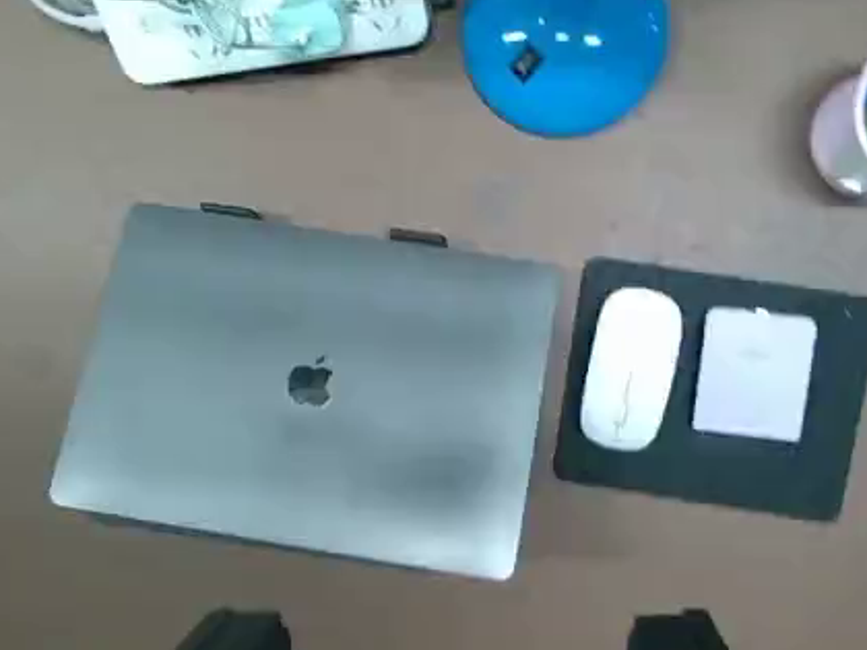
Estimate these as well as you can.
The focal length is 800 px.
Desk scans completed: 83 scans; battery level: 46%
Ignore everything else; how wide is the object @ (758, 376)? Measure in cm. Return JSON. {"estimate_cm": 7.6}
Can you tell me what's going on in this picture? A closed silver laptop lies on a brownish surface beside a dark mat holding a white mouse and a flat white squarish item, with a shiny blue rounded object and a few other things partly in view around the edges.
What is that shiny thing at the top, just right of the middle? A glossy blue rounded object
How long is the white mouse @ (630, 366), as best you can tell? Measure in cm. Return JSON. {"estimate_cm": 11.4}
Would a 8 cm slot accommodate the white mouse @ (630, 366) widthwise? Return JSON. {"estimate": true}
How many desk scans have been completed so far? So far, 83 desk scans have been completed.
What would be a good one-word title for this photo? Workspace
